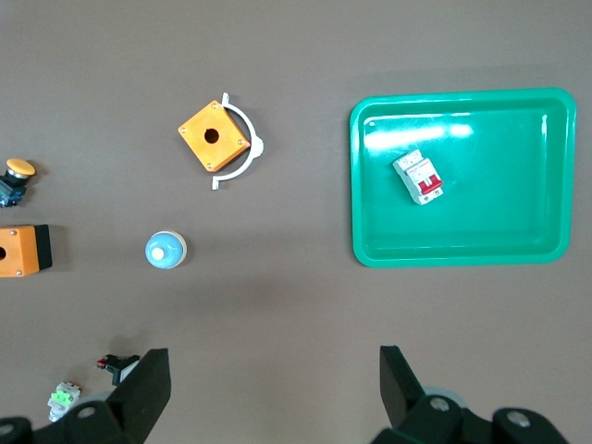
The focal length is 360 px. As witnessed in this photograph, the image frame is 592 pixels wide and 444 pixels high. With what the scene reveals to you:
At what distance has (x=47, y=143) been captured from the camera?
593 millimetres

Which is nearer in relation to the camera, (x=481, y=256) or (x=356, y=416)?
(x=481, y=256)

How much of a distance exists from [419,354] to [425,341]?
0.03 m

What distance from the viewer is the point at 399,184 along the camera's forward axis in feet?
1.86

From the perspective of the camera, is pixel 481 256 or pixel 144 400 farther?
pixel 481 256

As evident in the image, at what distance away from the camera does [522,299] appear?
0.58 metres

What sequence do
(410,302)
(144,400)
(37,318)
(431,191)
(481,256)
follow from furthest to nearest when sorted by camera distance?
(37,318) → (410,302) → (481,256) → (431,191) → (144,400)

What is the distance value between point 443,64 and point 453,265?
12.12 inches

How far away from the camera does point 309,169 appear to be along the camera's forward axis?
0.57m

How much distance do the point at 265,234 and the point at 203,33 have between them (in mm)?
330

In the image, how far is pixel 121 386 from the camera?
0.12 m

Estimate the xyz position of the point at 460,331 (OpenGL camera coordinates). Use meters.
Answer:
(0.271, -0.181, -0.595)

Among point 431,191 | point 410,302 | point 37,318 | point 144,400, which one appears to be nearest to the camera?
point 144,400

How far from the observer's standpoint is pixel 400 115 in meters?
0.55

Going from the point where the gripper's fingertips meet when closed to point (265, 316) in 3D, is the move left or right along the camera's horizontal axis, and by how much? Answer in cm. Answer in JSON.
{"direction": "left", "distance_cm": 4.5}

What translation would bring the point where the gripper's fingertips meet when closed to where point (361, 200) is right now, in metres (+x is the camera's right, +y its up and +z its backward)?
(0.108, 0.096, -0.391)

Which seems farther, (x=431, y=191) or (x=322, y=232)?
(x=322, y=232)

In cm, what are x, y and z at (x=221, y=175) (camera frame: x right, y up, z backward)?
(-12.4, 7.8, -58.0)

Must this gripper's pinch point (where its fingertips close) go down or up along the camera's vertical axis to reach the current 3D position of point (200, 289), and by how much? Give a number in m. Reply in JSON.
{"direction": "down", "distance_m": 0.054}

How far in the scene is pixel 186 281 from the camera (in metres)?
0.61

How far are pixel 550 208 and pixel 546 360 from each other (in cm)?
25.8

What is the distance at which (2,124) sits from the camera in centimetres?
59.2

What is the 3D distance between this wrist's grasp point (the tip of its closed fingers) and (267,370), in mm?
504

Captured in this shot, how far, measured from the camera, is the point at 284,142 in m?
0.57

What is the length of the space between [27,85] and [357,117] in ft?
1.77

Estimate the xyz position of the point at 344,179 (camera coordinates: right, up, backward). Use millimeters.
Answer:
(74, 70, -573)

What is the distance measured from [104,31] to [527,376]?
35.20 inches
